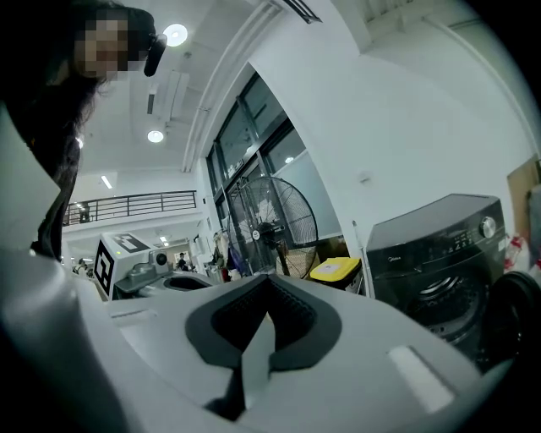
From the camera, how far is the point at <208, 192>?
Options: 4.10 meters | 1.98 meters | 0.96 meters
4.10 meters
Please compute the straight-line distance between the point at <322, 160> and the point at <208, 192>.
Options: 0.82 meters | 3.89 meters | 1.79 meters | 0.38 meters
3.89 meters
From where this photo was taken, how far away is the point at <325, 245>?
Options: 1.84 meters | 1.13 meters | 3.01 meters
1.84 meters
Under 3 meters from the camera, the point at <322, 160>?
Options: Yes | No
Yes
the depth at the point at <178, 165>?
Options: 3.28 meters | 4.67 meters | 2.31 meters | 1.62 meters
4.67 meters
Quick one: depth of the point at <200, 152>?
Options: 4.09 meters | 7.13 meters
4.09 meters
